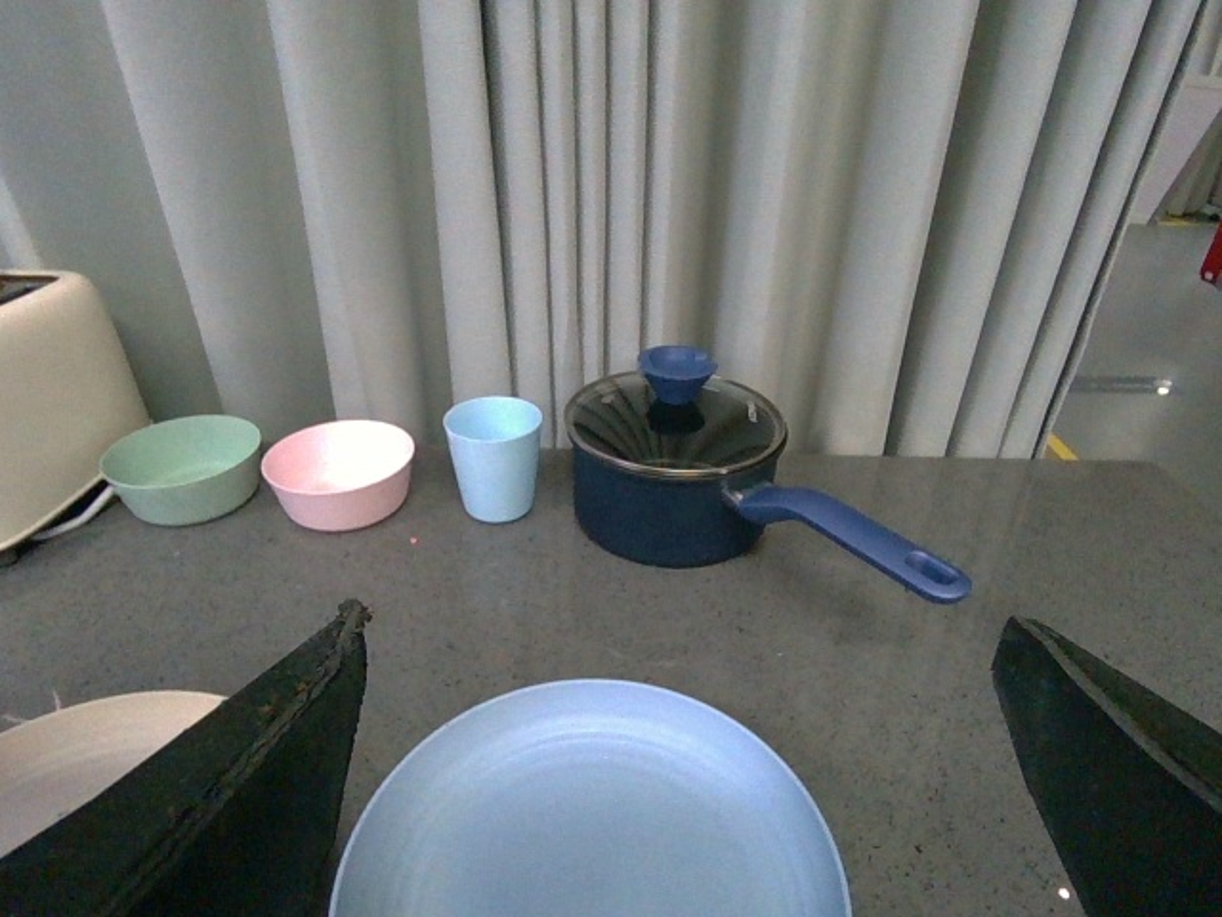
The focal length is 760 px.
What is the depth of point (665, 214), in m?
0.617
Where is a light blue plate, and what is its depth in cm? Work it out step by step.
Location: (590, 810)
Edges: (373, 797), (812, 797)
Size in pixels = 812 − 373 = 439 px
Actual size ≈ 21.4 cm
Depth = focal length × actual size ÷ size in pixels = 760 × 21.4 ÷ 439 = 37.0 cm
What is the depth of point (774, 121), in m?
0.585
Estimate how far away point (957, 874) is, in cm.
36.8
